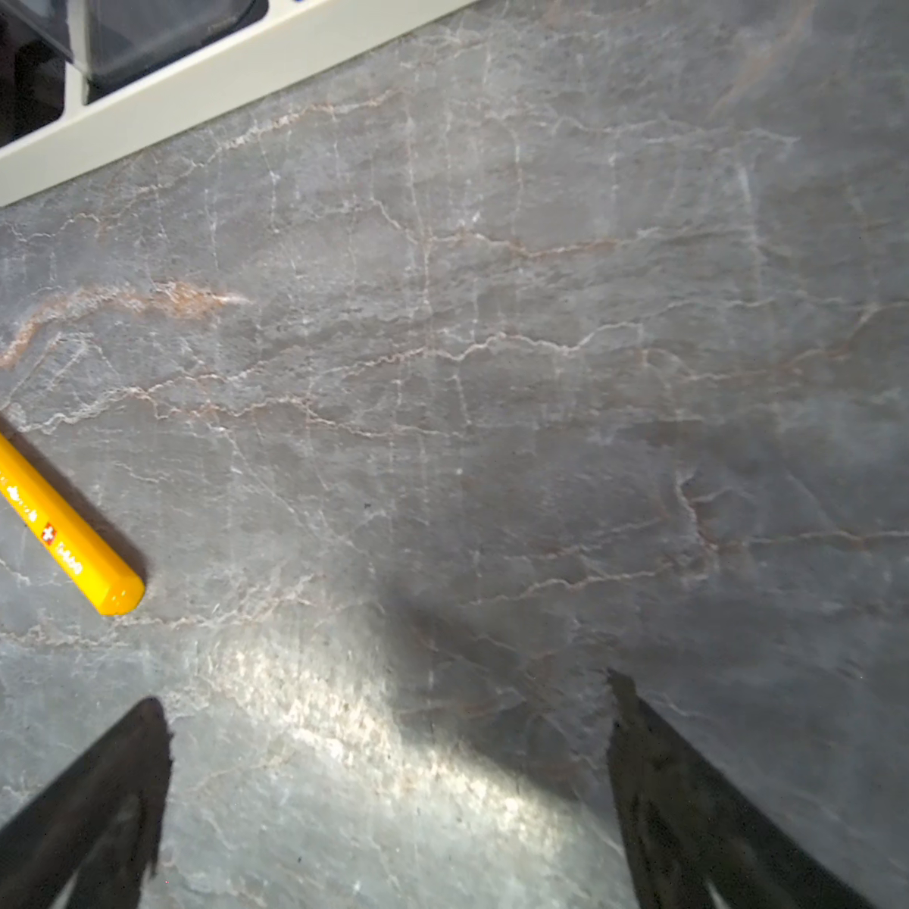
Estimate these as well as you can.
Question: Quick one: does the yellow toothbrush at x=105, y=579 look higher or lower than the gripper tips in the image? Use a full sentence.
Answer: The yellow toothbrush at x=105, y=579 is higher in the image.

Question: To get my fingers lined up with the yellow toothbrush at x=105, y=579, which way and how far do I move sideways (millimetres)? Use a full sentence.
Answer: With respect to the gripper tips, the lateral displacement of the yellow toothbrush at x=105, y=579 is 86 mm left.

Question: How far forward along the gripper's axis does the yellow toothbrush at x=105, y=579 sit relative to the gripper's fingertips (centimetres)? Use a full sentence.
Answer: The gripper's remaining advance to be level with the yellow toothbrush at x=105, y=579 is 5.7 cm.

